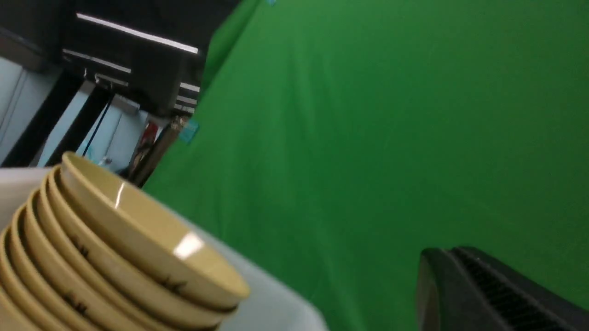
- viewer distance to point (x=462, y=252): 10.8cm
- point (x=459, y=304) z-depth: 8.9cm
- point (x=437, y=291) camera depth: 9.7cm
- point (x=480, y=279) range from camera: 9.7cm
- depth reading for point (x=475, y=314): 8.5cm
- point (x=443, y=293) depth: 9.4cm
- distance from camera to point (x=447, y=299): 9.2cm
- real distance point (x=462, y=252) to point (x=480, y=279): 1.2cm
